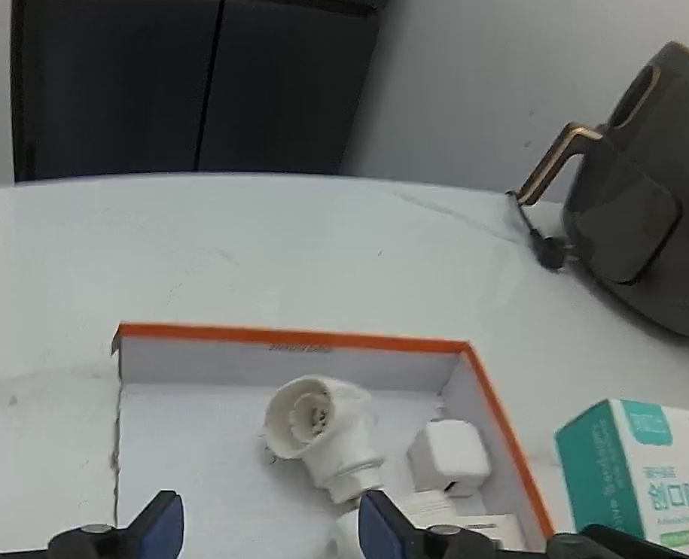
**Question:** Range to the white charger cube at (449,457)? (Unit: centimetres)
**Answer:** About 32.0 cm.

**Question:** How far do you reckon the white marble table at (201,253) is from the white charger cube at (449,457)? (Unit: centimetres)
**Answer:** Close to 26.1 cm.

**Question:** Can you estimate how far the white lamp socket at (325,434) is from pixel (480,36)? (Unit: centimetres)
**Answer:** Around 109.1 cm, point to point.

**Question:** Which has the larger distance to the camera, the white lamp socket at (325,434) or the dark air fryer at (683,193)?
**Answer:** Looks like the dark air fryer.

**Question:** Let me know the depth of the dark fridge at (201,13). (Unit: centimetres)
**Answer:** I'd estimate 113.5 cm.

